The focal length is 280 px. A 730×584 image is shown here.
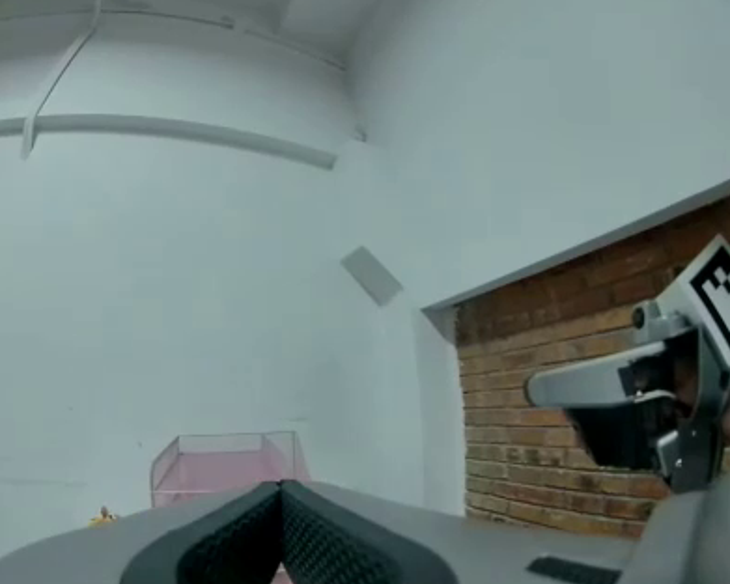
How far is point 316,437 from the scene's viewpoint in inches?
31.11

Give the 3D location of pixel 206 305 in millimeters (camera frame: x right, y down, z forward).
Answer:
(-458, 24, 738)

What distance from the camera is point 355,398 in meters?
0.93

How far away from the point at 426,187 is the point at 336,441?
0.94 m

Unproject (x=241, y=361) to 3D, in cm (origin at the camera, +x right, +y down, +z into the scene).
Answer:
(-35.2, 19.5, 74.1)

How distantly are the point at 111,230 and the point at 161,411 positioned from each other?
0.58m

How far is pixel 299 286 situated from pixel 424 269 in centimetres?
43.6

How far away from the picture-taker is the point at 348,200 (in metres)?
1.18

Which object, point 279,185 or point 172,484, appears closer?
point 172,484

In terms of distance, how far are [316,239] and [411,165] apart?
482mm

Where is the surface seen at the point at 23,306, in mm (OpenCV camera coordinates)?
(-896, -19, 409)

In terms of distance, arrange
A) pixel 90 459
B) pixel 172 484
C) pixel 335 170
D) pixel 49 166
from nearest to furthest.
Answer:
pixel 172 484, pixel 90 459, pixel 49 166, pixel 335 170

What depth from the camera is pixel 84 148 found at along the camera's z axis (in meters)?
0.66

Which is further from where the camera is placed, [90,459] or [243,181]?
[243,181]

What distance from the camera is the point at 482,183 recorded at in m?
0.88

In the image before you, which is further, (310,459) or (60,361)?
(310,459)

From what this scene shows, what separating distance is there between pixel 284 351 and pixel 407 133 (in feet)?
3.30

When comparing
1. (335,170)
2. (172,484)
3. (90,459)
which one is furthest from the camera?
(335,170)

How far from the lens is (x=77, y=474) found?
0.36 metres

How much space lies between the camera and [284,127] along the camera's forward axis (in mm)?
1136

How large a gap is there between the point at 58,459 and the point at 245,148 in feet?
4.14

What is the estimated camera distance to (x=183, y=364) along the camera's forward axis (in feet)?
2.09

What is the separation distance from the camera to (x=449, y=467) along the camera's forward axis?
870 millimetres
